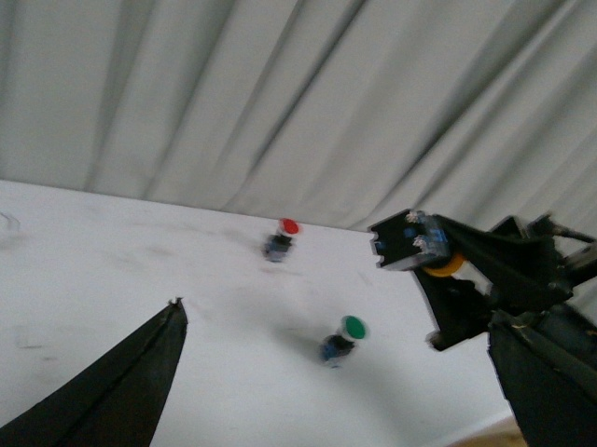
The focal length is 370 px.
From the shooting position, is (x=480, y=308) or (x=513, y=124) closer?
(x=480, y=308)

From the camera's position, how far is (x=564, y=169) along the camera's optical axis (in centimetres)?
95.0

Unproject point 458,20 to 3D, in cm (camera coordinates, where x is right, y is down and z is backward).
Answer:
(25.4, -33.1, -58.6)

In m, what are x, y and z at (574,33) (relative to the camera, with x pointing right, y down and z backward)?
(0.512, -0.365, -0.688)

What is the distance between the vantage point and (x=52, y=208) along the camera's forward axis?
1.674ft

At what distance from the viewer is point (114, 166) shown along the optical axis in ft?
1.79

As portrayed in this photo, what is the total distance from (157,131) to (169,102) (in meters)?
0.05

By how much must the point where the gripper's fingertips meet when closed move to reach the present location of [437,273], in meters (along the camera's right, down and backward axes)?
(0.096, 0.012, -0.178)

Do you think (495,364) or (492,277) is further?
(492,277)

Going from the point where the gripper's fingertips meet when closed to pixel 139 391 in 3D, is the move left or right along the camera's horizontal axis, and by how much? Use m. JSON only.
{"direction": "left", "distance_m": 0.042}

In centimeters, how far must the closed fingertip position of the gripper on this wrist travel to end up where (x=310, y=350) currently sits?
45.6

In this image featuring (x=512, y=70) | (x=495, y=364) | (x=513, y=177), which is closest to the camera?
(x=495, y=364)

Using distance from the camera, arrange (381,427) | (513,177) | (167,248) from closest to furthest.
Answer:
(381,427) < (167,248) < (513,177)

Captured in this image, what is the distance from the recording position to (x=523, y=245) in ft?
0.87

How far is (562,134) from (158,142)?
0.89 metres

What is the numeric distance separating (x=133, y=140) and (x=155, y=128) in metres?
0.04

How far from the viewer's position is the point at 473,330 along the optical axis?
289mm

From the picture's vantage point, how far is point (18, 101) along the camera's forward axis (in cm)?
43.1

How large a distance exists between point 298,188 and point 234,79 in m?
0.27

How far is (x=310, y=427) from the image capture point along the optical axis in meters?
0.43

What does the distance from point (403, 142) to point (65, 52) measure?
0.57m

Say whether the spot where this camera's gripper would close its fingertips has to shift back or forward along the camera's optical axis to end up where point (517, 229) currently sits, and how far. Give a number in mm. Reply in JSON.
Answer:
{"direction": "forward", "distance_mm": 206}

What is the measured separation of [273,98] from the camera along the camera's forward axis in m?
0.56

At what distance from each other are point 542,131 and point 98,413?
1.06 metres

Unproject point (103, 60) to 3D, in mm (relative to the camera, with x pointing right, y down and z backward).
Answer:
(-229, -197, -432)

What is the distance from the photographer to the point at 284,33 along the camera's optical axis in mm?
500
